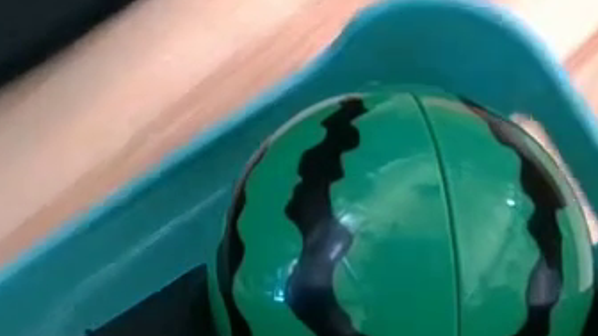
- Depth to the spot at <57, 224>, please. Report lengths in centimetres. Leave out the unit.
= 14.3
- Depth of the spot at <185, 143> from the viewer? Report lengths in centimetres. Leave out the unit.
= 14.8
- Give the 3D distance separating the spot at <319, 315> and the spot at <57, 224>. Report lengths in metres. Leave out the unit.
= 0.096
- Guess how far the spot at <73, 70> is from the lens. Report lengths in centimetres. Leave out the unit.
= 14.5
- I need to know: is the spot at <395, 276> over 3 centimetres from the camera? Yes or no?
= Yes.
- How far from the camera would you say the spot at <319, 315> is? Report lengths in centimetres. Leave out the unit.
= 6.8
